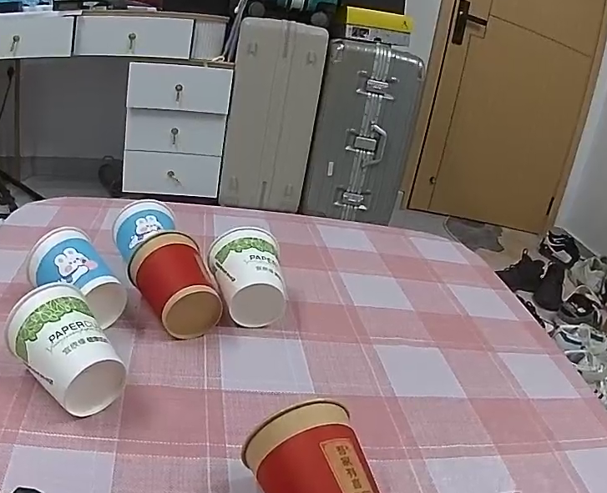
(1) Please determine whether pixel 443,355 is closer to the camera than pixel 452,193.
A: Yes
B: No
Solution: A: Yes
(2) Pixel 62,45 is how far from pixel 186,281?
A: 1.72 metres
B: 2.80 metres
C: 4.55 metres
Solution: A: 1.72 metres
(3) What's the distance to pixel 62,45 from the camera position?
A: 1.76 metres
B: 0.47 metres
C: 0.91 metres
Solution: A: 1.76 metres
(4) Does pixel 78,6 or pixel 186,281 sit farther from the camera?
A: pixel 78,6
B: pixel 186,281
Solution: A: pixel 78,6
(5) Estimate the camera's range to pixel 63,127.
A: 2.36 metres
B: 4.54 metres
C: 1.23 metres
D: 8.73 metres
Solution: A: 2.36 metres
